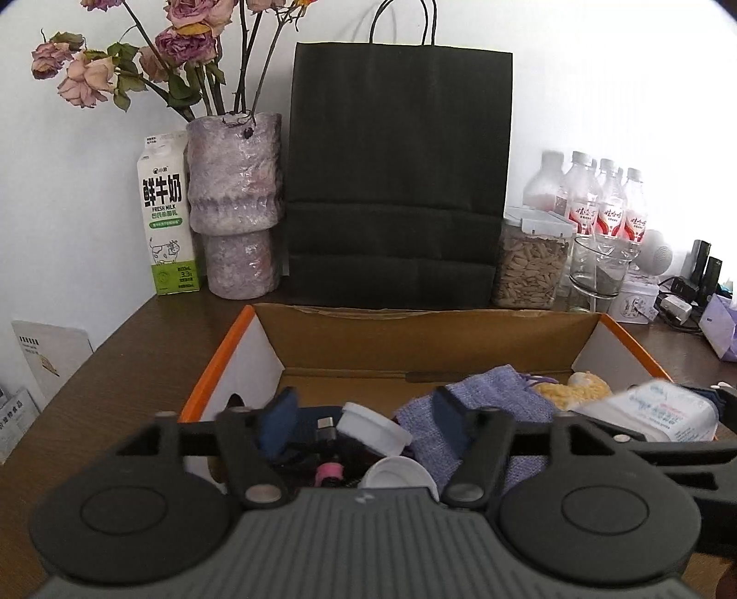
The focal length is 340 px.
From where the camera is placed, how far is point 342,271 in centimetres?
41.9

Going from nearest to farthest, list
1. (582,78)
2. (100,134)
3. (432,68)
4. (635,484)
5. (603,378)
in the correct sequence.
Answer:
(635,484) → (603,378) → (432,68) → (582,78) → (100,134)

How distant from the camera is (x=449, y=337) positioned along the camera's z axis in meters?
0.29

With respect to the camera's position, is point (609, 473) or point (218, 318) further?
point (218, 318)

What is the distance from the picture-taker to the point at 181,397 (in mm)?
272

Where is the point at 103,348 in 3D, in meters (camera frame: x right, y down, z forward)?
(-0.315, 0.048, 0.323)

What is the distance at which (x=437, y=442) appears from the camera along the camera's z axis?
0.18 metres

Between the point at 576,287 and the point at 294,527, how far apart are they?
0.46 metres

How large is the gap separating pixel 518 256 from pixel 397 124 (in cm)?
22.0

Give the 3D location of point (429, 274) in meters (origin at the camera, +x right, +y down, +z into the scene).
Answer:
(0.078, -0.041, 0.415)

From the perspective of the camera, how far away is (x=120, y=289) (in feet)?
1.87

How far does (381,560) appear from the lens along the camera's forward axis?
42 millimetres

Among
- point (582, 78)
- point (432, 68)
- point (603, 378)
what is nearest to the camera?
point (603, 378)

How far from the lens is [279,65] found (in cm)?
39.0

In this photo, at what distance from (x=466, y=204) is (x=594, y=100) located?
333mm

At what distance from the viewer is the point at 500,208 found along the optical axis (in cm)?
36.7

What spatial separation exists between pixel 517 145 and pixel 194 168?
45.2 cm

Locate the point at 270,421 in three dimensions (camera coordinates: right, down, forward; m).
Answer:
(-0.029, 0.034, 0.097)

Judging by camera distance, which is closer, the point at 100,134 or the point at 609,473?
the point at 609,473

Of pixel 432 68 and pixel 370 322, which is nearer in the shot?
pixel 370 322

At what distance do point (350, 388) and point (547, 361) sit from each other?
19.3cm

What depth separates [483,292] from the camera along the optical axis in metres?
0.42

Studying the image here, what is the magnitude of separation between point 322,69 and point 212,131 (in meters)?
0.14
